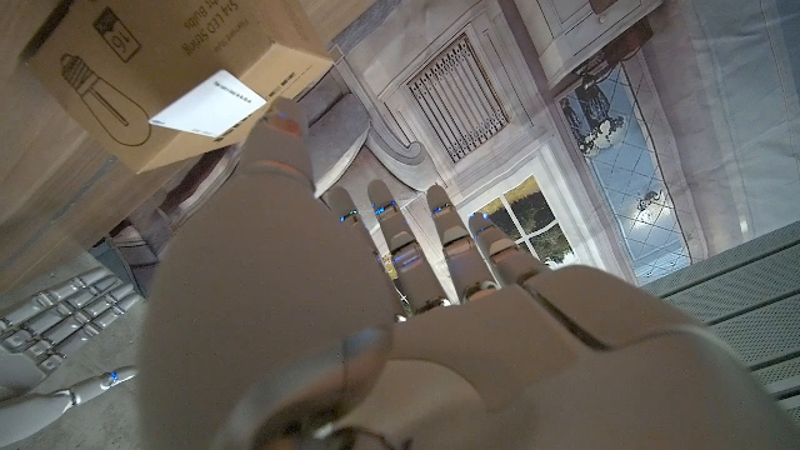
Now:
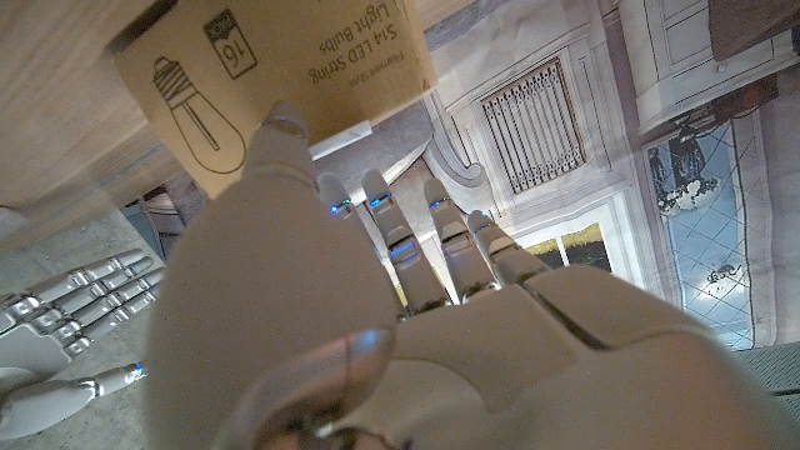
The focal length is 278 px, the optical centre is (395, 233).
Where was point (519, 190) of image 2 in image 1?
[457, 159]
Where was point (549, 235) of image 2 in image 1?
[493, 195]
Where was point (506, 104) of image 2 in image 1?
[430, 82]
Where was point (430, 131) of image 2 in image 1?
[368, 120]
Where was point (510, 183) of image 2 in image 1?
[448, 153]
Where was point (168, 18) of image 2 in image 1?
[63, 22]
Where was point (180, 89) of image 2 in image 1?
[85, 78]
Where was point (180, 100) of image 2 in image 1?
[87, 87]
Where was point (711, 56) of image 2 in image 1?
[592, 11]
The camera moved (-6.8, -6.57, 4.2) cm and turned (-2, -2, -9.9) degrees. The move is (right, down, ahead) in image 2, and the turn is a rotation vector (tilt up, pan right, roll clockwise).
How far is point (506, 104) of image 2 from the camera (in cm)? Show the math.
Same point in image 1: (430, 82)
Lens distortion: small, but non-square pixels can throw off triangulation
Depth ≈ 52.0 cm
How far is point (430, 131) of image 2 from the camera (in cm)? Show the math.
Same point in image 1: (368, 120)
Lens distortion: small, but non-square pixels can throw off triangulation
Depth ≈ 55.9 cm
